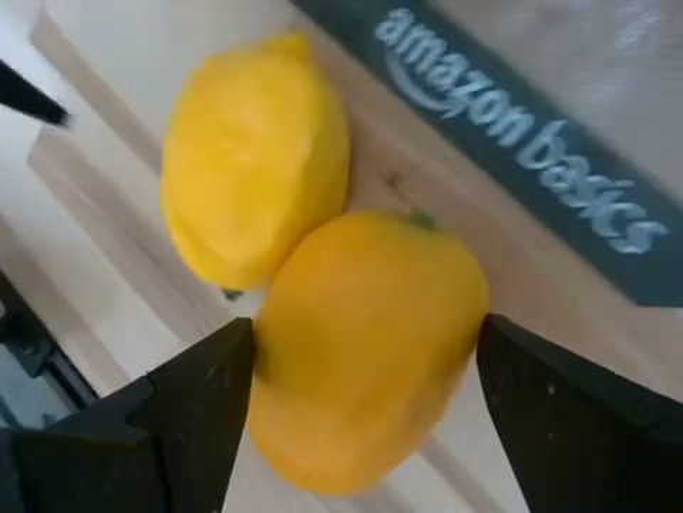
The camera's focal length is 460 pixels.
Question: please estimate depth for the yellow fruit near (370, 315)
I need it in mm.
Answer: Maybe 97 millimetres.

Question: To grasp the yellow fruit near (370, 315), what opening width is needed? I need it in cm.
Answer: Best guess: 4.8 centimetres.

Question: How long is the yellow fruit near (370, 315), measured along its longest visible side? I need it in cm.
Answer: Somewhere around 6.7 centimetres.

